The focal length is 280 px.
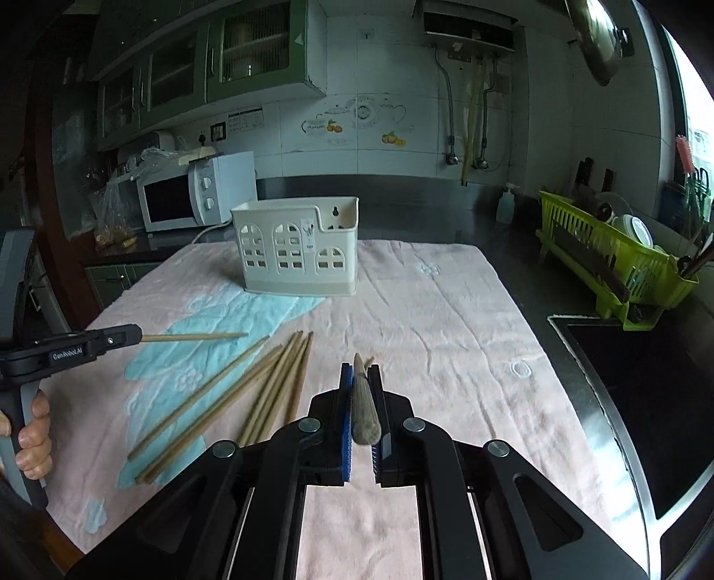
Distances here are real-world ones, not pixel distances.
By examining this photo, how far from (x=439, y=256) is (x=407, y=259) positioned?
79mm

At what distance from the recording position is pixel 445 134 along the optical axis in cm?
93.2

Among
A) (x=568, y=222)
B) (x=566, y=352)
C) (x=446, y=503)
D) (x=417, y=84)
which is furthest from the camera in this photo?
(x=417, y=84)

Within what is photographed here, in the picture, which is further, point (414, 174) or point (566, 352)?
point (414, 174)

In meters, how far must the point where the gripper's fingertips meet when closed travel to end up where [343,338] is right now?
0.216

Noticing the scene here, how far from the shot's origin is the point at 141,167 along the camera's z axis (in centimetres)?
74.3

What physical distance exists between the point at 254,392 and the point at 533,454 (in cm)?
29.3

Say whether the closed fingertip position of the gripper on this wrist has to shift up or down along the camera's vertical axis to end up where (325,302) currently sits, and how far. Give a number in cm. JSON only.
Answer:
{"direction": "up", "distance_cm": 3.9}

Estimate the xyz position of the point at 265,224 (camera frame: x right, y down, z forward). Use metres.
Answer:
(-0.133, -0.117, 0.378)

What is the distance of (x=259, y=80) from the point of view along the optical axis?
61.7 centimetres

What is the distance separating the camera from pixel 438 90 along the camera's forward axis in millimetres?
825

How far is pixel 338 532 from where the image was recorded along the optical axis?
0.502 ft

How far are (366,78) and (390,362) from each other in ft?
3.632

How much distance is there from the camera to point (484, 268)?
1.705ft

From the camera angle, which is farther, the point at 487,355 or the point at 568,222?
the point at 568,222

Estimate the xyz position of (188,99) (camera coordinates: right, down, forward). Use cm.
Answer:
(-59.8, -73.0, 63.8)

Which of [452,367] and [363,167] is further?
[363,167]

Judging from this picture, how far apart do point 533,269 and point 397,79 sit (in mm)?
895

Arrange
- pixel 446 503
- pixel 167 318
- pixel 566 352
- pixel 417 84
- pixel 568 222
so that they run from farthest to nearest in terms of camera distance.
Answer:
1. pixel 417 84
2. pixel 568 222
3. pixel 167 318
4. pixel 566 352
5. pixel 446 503

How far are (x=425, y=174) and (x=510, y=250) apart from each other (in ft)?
1.822

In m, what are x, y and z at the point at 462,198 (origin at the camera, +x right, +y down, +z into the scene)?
(0.456, -0.451, 1.054)

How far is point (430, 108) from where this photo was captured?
2.877ft

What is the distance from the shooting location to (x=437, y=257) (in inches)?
22.19

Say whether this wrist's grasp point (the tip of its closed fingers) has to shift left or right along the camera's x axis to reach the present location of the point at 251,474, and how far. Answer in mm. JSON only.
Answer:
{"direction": "left", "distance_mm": 31}

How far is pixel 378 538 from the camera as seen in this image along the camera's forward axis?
0.486 ft

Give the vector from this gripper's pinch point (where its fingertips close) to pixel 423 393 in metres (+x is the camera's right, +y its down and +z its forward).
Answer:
(0.070, 0.057, 0.142)

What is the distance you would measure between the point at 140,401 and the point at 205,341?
5.05 inches
